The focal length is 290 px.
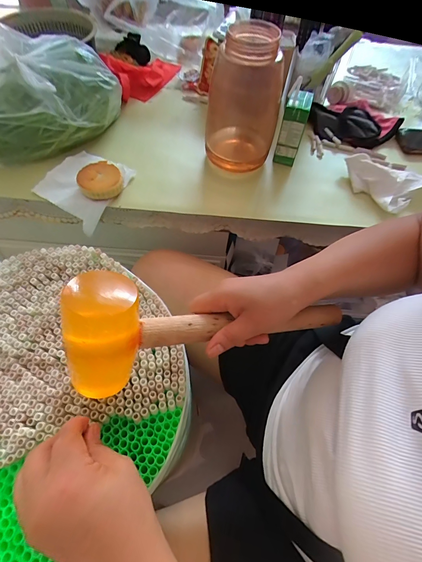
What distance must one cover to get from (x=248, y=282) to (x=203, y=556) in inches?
11.39

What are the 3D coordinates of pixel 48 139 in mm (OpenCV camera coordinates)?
(-293, -255, 514)

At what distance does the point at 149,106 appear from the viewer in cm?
65.0

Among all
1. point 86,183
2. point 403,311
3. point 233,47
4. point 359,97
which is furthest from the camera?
point 359,97

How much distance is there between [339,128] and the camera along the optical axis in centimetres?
62.9

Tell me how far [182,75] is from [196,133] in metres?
0.205

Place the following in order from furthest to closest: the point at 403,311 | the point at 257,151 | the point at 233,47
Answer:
the point at 257,151, the point at 233,47, the point at 403,311

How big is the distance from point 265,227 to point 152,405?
35.4 cm

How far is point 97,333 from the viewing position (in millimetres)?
226

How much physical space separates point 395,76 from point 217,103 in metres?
0.728

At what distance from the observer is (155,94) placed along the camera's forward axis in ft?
2.226

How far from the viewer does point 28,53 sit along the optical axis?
48.8 cm

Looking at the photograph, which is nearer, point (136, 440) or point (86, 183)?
point (136, 440)

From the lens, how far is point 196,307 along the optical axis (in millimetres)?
298

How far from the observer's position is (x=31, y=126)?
486 millimetres

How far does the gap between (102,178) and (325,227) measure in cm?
39.5

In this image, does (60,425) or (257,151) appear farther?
(257,151)

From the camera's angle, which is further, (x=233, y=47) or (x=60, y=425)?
(x=233, y=47)

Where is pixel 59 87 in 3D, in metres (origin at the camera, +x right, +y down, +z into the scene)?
(-0.258, -0.329, 0.484)

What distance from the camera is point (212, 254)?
0.655 meters

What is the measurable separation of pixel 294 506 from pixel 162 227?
45.1 centimetres

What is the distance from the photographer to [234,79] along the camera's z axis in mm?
412

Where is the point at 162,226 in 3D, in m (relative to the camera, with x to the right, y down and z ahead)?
(-0.091, -0.103, 0.537)
